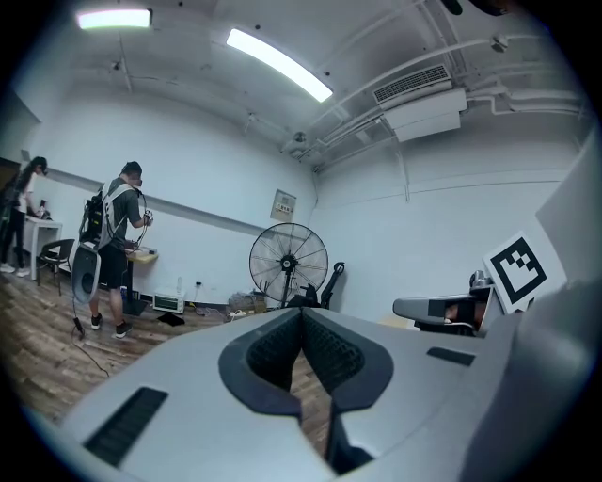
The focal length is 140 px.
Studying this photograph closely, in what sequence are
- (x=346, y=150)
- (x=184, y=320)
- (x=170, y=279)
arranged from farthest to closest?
(x=346, y=150) > (x=170, y=279) > (x=184, y=320)

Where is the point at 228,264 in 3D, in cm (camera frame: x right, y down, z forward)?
(-119.8, 42.1, 222.4)

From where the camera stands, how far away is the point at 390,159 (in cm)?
192.6

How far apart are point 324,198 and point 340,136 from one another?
1.263 metres

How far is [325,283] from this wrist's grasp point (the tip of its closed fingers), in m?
2.419

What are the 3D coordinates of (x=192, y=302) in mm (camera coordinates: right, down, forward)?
(-1717, 1019, 1866)

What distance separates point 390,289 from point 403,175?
159.3cm

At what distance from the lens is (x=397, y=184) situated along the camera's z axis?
179.3cm

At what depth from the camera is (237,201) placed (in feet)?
7.361

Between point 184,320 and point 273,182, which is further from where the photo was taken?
point 273,182

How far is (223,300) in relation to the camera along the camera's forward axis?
218.0 cm

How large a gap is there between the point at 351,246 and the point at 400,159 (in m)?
1.552

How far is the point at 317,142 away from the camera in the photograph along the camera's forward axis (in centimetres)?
239.8

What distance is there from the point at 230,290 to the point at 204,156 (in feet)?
7.395

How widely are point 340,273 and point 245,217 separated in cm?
177.1

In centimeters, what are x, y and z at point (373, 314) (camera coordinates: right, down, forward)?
(97.5, 101.5, 166.7)

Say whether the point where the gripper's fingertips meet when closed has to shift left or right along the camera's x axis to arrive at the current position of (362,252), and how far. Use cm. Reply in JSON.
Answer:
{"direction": "right", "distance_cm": 91.3}

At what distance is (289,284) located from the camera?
1.504 meters

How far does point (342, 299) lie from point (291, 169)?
8.731 ft

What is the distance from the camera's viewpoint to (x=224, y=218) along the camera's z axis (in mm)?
2177

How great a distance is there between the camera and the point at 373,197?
6.788 ft

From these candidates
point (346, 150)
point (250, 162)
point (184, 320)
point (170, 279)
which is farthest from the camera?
point (346, 150)

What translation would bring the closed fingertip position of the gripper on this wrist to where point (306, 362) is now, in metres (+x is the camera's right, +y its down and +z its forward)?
(0.054, 1.313, 1.185)

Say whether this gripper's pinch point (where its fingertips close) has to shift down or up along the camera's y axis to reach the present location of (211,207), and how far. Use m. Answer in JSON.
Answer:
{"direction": "up", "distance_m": 0.536}

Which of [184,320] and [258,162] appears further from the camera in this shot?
[258,162]

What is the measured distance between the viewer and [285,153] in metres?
2.770
